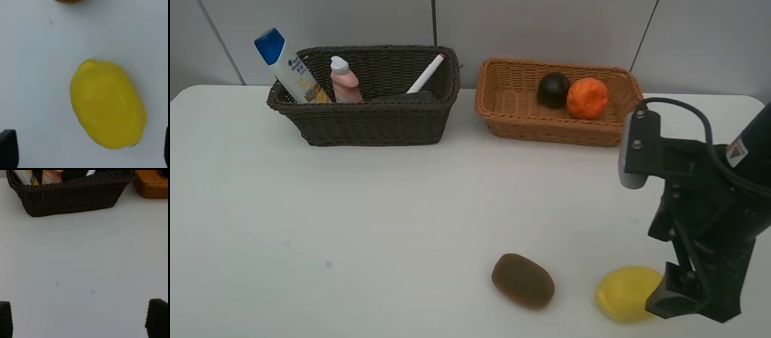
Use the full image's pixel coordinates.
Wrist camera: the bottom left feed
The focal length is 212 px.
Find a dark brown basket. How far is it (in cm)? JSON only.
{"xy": [71, 198], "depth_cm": 39.8}
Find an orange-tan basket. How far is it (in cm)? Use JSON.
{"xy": [159, 189], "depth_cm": 45.3}
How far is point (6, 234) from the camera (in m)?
0.396
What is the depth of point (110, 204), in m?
0.446
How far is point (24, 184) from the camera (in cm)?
38.7
